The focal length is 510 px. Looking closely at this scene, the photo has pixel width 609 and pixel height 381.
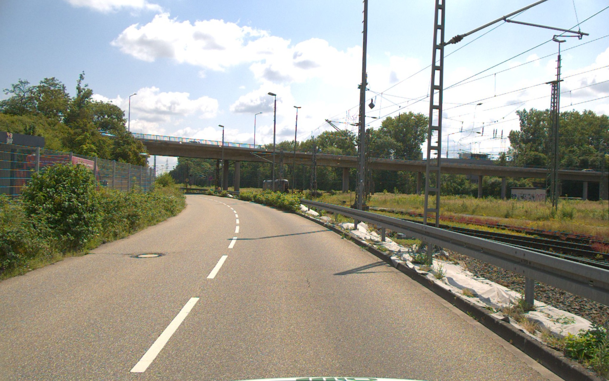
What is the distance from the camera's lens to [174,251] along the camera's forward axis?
12184 millimetres

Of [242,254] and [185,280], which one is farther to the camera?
[242,254]

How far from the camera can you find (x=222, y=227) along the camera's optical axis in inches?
764

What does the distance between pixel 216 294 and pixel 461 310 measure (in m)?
3.37

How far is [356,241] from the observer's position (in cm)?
1478

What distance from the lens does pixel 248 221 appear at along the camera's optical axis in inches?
907

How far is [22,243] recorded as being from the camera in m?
9.04

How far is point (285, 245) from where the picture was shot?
44.8 feet

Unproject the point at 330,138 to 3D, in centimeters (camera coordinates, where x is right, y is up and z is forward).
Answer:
(173, 394, 4321)

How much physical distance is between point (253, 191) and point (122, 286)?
43623mm

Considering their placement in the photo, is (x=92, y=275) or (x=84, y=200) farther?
(x=84, y=200)

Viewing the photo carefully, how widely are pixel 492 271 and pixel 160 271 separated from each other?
697 centimetres

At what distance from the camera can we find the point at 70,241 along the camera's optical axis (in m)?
11.6

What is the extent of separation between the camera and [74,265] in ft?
32.6

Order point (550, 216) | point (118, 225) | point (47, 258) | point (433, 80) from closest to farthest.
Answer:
1. point (47, 258)
2. point (433, 80)
3. point (118, 225)
4. point (550, 216)

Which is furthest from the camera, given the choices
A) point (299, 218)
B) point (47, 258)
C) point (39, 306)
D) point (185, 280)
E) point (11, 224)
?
point (299, 218)

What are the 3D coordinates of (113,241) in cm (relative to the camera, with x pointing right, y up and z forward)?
(-544, -142, 1424)

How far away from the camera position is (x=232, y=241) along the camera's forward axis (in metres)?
14.5

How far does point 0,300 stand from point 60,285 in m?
1.19

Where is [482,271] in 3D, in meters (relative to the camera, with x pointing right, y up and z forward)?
(3.75, -1.74, 11.11)

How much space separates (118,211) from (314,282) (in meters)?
8.77

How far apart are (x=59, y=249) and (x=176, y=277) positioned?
373cm

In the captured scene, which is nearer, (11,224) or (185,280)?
(185,280)
